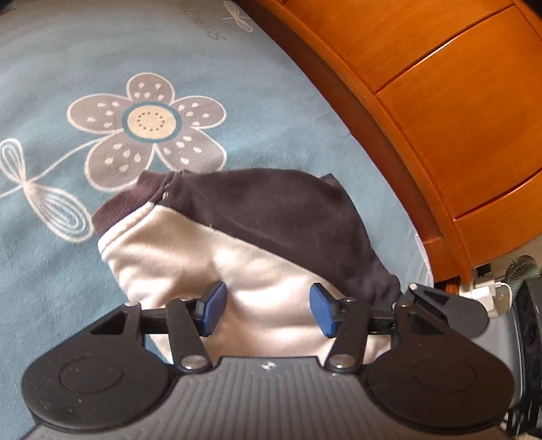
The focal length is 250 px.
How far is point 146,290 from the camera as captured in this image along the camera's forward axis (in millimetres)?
120

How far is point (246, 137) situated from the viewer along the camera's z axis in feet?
0.857

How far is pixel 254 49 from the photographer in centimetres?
34.4

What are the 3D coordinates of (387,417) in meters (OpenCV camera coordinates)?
(0.026, 0.042, 0.040)

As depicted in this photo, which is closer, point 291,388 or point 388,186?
point 291,388

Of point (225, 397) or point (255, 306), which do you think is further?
point (255, 306)

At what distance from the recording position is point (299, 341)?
157mm

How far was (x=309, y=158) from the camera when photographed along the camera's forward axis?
305 millimetres

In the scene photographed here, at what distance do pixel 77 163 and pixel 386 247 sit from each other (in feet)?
1.227

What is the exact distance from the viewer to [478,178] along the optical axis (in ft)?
1.014

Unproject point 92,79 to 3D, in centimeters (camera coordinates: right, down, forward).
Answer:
(-18.2, -15.4, 17.9)

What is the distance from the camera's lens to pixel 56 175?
14.2cm

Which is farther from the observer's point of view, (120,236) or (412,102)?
(412,102)

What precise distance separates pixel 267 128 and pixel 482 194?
1.216 ft

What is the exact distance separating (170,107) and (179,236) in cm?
15.6

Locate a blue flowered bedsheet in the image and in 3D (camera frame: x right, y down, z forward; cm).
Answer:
[278, 102], at (1.3, -17.3, 31.7)

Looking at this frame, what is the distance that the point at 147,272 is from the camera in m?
0.124

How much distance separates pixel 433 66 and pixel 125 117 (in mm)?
431
